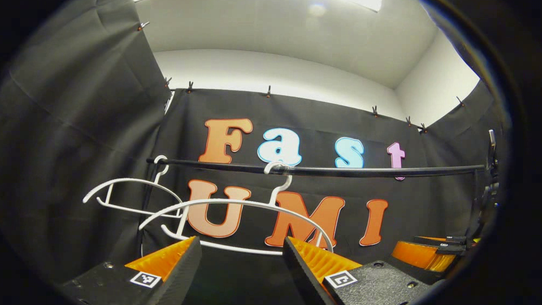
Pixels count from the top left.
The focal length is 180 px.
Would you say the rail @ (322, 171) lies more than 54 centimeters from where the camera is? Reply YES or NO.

NO

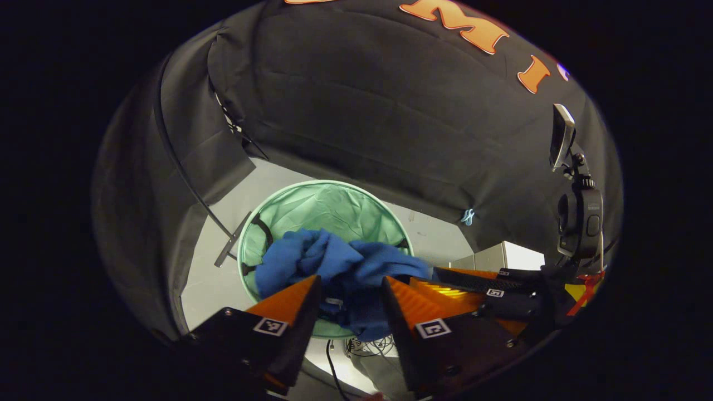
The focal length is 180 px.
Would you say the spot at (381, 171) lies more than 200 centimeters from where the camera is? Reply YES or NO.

NO

